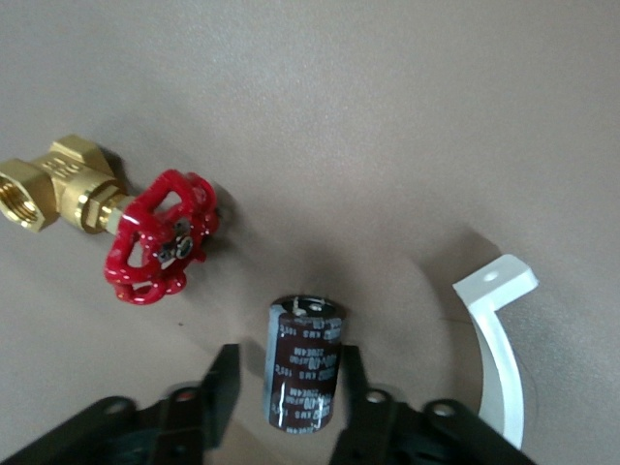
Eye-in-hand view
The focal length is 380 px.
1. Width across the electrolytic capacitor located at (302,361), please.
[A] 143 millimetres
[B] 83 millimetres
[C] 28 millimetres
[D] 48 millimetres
[C] 28 millimetres
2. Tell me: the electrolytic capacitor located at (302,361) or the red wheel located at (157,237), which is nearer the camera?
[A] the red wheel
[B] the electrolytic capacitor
[A] the red wheel
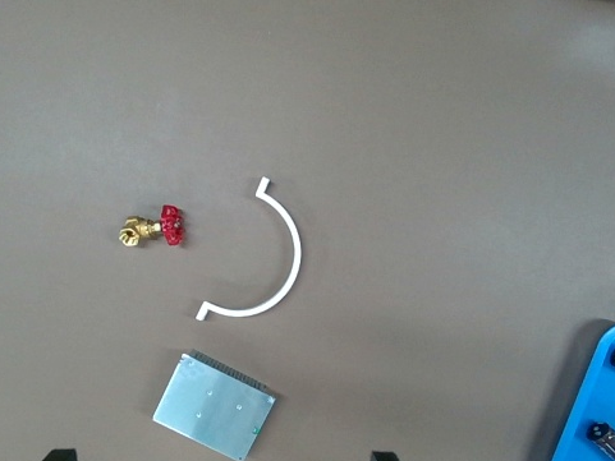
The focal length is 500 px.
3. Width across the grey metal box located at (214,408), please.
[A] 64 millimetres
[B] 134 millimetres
[B] 134 millimetres
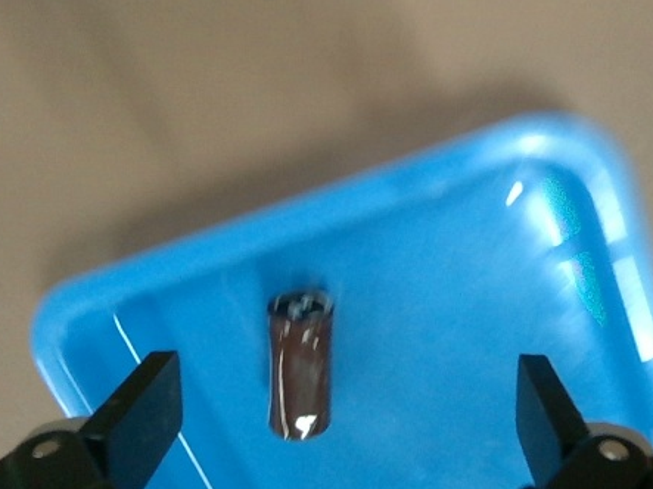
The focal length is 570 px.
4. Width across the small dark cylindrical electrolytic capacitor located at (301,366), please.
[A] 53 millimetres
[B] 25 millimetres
[B] 25 millimetres
